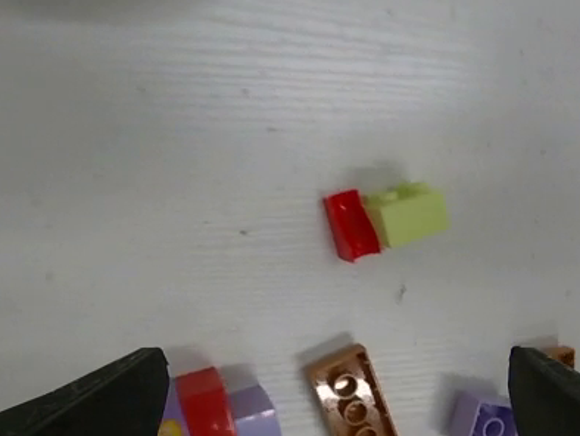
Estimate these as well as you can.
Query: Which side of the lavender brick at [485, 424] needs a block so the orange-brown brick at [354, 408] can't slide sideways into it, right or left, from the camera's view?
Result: left
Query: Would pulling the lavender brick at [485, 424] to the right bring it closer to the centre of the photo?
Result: no
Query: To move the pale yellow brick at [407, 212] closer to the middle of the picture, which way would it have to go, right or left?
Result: left
